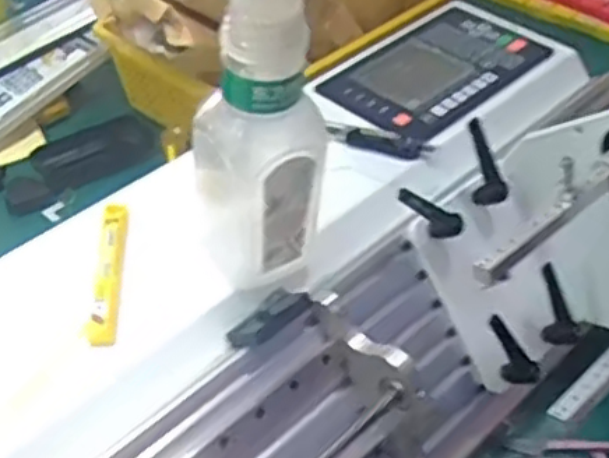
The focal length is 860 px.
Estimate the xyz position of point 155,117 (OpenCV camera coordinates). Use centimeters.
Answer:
(-14.1, -10.5, 80.2)

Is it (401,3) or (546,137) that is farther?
(401,3)

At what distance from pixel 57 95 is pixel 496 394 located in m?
0.505

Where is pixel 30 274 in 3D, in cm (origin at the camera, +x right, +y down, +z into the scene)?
(-15.0, 2.5, 46.0)

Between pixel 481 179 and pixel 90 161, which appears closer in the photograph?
pixel 481 179

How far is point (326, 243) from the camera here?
562 mm

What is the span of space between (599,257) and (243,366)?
0.768 feet

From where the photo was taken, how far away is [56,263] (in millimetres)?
470

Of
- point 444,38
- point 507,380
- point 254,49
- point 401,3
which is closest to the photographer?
point 254,49

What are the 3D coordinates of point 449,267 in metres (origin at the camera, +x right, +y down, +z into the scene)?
(0.087, 0.023, 0.532)

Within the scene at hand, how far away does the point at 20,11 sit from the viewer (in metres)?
0.882

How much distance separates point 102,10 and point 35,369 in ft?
1.325

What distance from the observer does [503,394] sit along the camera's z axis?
0.538 metres

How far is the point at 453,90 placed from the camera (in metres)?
0.610

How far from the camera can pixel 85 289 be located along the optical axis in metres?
0.456

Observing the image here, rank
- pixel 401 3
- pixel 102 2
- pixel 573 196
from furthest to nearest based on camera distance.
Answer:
pixel 401 3 → pixel 102 2 → pixel 573 196

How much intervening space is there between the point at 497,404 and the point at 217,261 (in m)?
0.194

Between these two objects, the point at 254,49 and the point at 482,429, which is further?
the point at 482,429

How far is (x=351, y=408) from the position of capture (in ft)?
1.593

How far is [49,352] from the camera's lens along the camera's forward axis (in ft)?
1.406

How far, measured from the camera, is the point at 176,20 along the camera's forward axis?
67.4 centimetres

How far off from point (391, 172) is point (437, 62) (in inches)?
5.00

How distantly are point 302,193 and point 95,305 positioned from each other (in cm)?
12.4
